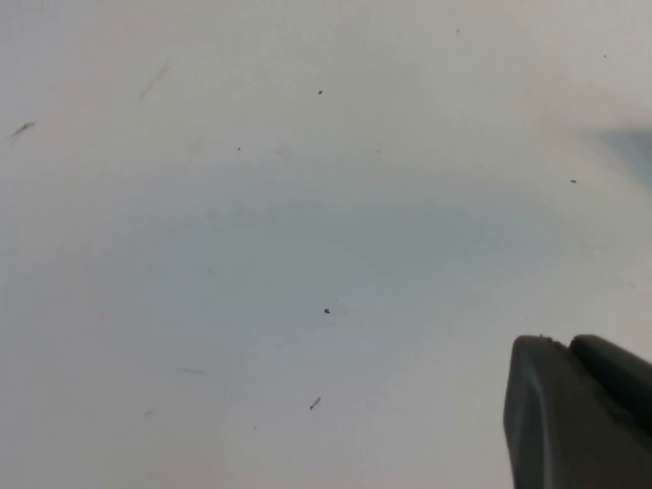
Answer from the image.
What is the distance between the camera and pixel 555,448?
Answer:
7.5 centimetres.
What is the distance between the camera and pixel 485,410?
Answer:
26.8 centimetres.
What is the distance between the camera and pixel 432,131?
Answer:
40.1 centimetres.
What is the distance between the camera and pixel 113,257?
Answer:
35.4 centimetres.
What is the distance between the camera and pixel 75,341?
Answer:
31.8 centimetres.
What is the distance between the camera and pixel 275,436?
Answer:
27.0 centimetres.
